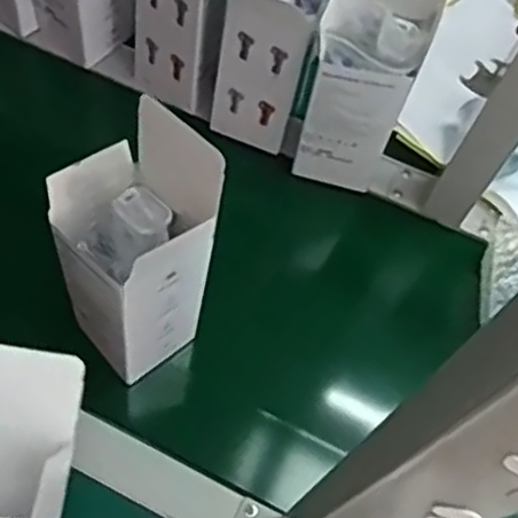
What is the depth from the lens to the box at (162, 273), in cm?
53.3
